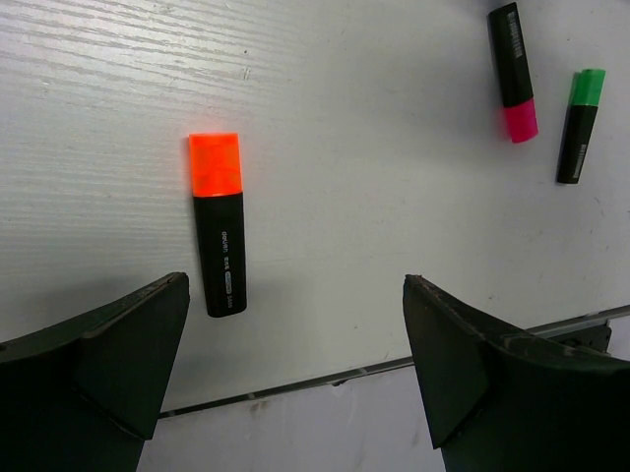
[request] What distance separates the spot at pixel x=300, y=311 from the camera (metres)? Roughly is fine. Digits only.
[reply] 0.27
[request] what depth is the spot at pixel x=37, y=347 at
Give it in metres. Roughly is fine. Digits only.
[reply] 0.08
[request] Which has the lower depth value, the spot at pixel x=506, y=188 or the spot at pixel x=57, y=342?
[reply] spot at pixel x=57, y=342
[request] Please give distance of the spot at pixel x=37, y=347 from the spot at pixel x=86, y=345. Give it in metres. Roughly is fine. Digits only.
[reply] 0.01
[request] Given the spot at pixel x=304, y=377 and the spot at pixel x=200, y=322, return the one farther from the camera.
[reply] spot at pixel x=304, y=377
